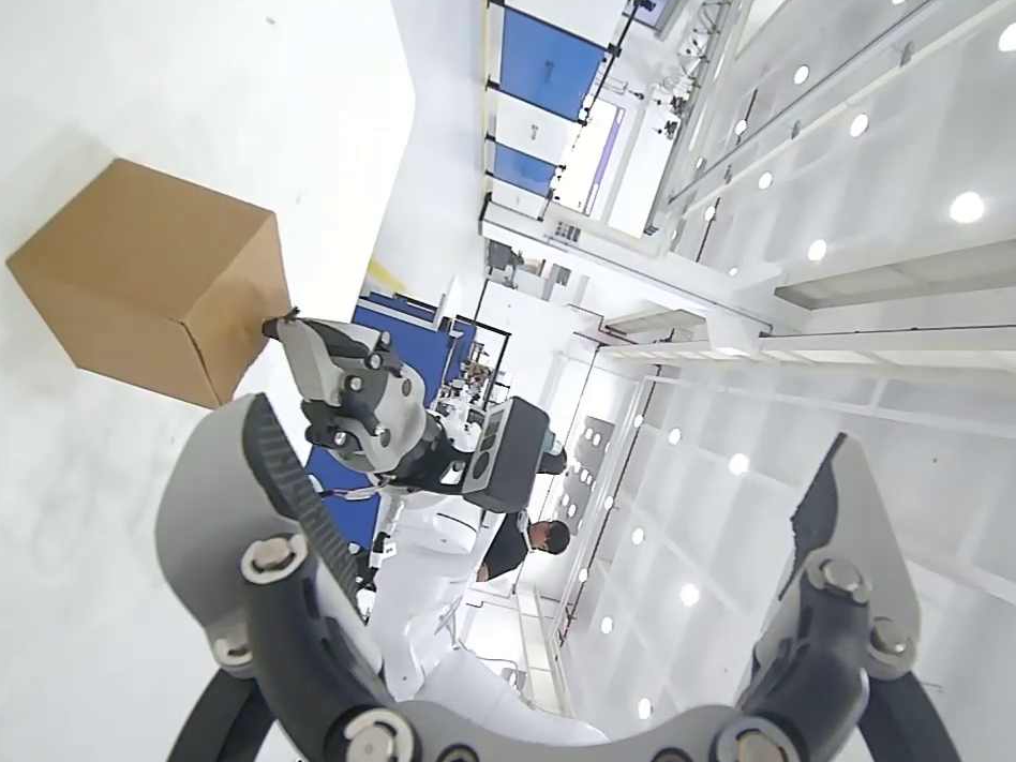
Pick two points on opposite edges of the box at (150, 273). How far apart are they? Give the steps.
Physical size ≈ 10.9 cm
Opposite edges: (114, 379), (183, 180)
Apparent size = √((183 - 114)² + (379 - 180)²) = 211 px
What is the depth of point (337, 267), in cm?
62.6
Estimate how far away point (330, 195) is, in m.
0.53
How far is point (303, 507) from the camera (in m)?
0.09
